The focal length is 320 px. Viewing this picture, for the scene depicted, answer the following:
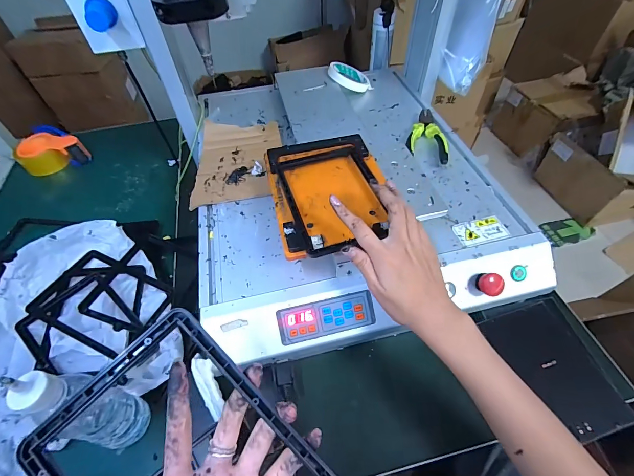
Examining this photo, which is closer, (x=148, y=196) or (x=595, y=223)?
(x=148, y=196)

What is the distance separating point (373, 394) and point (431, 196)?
27.9 centimetres

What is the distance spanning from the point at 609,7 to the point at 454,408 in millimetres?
2360

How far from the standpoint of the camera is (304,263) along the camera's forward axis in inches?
16.31

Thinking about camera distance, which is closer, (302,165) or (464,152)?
(302,165)

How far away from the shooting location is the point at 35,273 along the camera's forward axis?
1.540ft

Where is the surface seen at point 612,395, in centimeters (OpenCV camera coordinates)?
(33.4, 17.8, 35.9)

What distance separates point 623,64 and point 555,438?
2242 millimetres

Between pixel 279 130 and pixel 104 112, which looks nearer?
pixel 279 130

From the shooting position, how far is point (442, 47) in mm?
583

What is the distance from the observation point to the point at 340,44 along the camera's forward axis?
5.954ft

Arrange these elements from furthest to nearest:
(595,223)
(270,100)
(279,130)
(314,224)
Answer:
(595,223) → (270,100) → (279,130) → (314,224)

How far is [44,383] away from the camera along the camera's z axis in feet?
0.929

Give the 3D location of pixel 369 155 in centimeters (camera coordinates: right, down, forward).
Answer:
(7.7, -12.1, 46.9)

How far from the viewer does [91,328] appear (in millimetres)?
462

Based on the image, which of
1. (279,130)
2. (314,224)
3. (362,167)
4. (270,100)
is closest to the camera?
(314,224)

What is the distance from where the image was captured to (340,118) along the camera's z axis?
1.841 ft

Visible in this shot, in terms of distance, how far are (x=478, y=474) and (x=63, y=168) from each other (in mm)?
1079

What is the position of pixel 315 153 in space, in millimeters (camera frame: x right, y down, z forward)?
(-3, -124, 469)

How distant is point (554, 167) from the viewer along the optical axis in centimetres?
156.0

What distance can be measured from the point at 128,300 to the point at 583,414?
0.605 meters

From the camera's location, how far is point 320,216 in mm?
397

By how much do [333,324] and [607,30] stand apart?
7.790 feet
